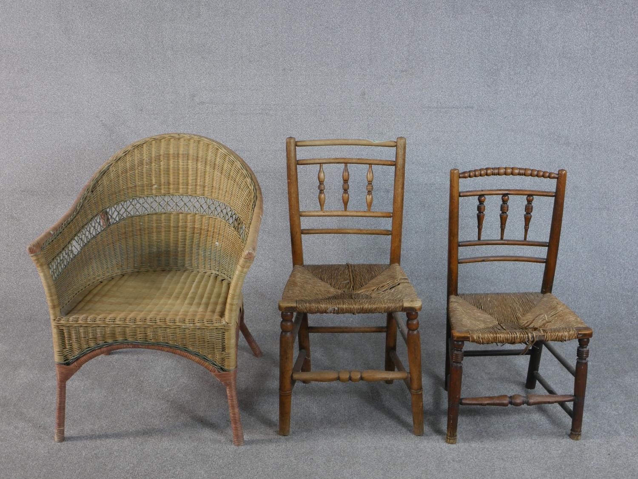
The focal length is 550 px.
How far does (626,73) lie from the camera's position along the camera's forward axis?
90.6 inches

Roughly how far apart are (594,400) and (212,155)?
1.62 meters

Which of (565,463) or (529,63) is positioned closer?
(565,463)

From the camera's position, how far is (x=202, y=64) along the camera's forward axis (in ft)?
7.66

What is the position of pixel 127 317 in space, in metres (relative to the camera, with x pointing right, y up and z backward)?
(-0.57, -0.23, -1.63)

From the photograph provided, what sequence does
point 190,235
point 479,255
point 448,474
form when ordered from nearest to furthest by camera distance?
point 448,474, point 190,235, point 479,255

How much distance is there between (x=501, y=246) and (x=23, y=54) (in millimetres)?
2275

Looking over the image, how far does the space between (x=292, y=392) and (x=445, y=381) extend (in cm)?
57

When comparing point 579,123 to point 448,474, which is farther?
point 579,123

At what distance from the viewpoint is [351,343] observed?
2.42 meters

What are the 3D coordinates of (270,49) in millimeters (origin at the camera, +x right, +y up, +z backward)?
(-206, 804, -2314)

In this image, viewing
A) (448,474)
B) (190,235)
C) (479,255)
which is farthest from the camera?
(479,255)

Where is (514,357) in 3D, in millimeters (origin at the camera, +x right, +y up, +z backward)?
(817, -492, -2279)

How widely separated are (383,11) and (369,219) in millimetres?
882

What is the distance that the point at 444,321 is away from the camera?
8.48ft

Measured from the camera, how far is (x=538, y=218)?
98.3 inches

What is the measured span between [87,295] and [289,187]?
0.77 m

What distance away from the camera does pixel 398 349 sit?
2.37 meters

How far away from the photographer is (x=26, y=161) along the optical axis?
2502 millimetres

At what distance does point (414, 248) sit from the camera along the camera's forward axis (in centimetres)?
254

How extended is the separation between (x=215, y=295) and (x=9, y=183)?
137 centimetres

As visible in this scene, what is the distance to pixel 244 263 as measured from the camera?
1.56m
